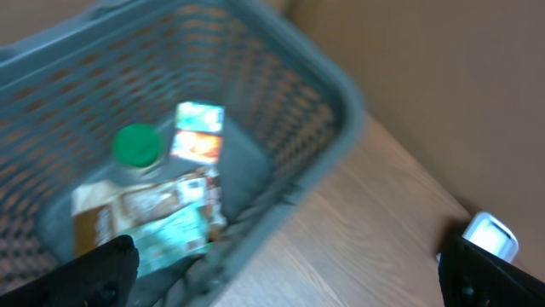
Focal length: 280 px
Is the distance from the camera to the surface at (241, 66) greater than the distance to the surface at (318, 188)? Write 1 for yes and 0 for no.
0

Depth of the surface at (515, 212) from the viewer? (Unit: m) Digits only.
0.583

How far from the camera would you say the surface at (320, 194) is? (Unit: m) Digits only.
0.582

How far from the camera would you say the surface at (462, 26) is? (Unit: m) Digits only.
0.472

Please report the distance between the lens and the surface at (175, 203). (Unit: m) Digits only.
0.453

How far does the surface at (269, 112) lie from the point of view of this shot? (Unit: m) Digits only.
0.456

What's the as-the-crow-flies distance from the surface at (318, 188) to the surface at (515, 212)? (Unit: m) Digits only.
0.423

